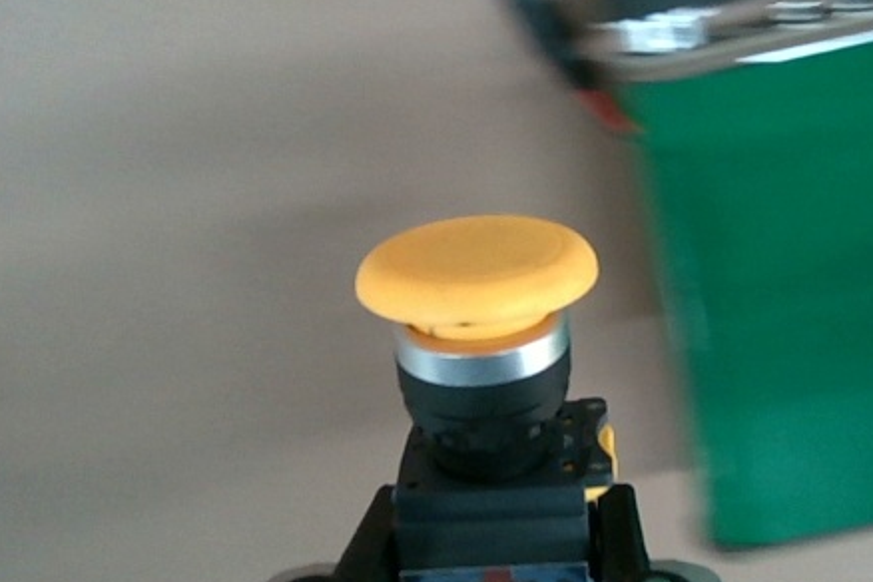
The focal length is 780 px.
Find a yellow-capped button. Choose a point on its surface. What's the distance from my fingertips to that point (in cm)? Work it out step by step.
Where the fingertips would meet: at (505, 527), depth ≈ 16.4 cm
Yellow-capped button: at (465, 278), depth ≈ 12.2 cm
Ahead = object depth − fingertip depth = 12.2 − 16.4 = -4.2 cm
Right of the fingertips ≈ -0.4 cm
Down from the fingertips ≈ -5.6 cm
Straight-line distance = √(ahead² + right² + down²) = √((-4.2)² + (-0.4)² + (-5.6)²) = 7.0 cm
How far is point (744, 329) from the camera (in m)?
0.21
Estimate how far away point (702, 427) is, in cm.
22.4
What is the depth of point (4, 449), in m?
0.29
